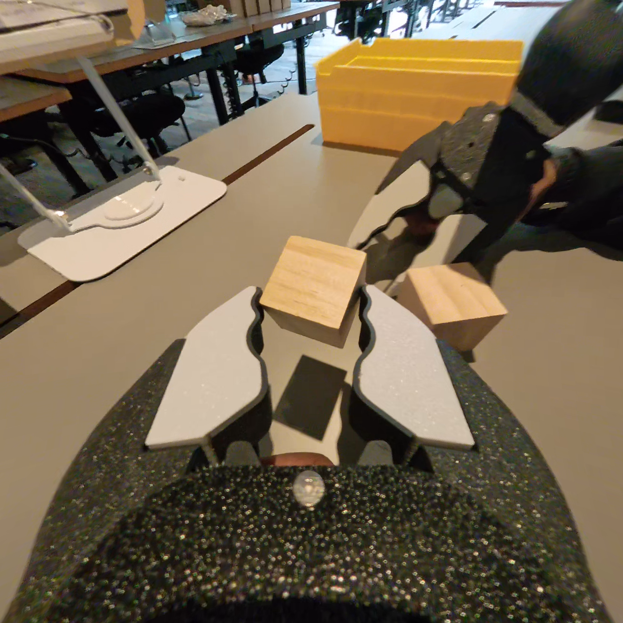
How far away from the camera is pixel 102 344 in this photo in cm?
23.0

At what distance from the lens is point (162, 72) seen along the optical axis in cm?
137.1

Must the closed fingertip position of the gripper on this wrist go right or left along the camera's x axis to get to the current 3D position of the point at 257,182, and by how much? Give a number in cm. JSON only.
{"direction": "left", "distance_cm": 8.1}

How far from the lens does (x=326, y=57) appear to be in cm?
40.8

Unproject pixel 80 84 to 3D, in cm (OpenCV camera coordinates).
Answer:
(-105.8, -104.2, 120.0)

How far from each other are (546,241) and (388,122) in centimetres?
28.1

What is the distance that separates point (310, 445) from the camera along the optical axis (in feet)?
0.575

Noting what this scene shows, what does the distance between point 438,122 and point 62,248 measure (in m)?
0.519

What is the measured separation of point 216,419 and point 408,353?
0.062m

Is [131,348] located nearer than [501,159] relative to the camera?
No

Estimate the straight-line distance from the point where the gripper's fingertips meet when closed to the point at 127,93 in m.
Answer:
1.783

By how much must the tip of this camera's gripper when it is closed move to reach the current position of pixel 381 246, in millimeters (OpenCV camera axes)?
(78, -63, 149)

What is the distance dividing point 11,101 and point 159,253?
141.5 centimetres

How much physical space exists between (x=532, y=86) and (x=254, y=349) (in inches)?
7.67

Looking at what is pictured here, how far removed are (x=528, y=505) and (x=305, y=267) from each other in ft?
0.331

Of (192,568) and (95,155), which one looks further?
(95,155)

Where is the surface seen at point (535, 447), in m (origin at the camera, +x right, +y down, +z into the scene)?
(0.054, 0.033, 0.062)

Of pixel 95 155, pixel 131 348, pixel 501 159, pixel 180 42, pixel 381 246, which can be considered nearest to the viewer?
pixel 501 159

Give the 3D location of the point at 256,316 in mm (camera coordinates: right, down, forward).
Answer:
(-22, 2, 104)

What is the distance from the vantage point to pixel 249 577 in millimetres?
40

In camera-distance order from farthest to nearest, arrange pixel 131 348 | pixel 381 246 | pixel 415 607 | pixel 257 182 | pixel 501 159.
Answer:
pixel 257 182
pixel 381 246
pixel 131 348
pixel 501 159
pixel 415 607

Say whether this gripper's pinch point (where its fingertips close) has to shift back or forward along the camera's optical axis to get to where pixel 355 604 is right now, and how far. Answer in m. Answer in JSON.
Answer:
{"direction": "back", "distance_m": 0.106}

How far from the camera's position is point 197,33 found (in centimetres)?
154.1

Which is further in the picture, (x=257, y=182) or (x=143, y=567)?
(x=257, y=182)

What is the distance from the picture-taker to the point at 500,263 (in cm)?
26.9

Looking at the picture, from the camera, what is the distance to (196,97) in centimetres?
330.0

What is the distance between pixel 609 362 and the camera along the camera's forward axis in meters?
0.201
